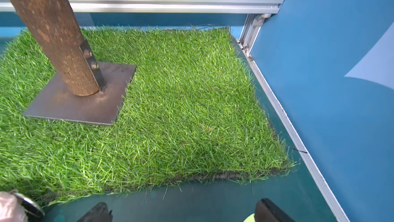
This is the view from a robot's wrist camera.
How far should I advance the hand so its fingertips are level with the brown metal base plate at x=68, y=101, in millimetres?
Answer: 182
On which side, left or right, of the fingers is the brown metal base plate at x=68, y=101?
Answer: left
